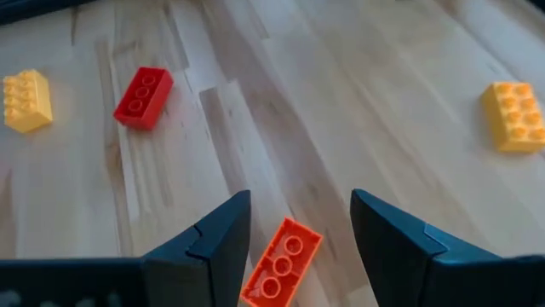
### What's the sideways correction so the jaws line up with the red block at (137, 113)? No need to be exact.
Left: 0.14 m.

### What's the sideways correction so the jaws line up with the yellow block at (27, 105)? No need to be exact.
Left: 0.26 m.

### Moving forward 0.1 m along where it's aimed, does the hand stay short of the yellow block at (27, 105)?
Yes.

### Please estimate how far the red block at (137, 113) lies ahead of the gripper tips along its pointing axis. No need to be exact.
0.16 m.

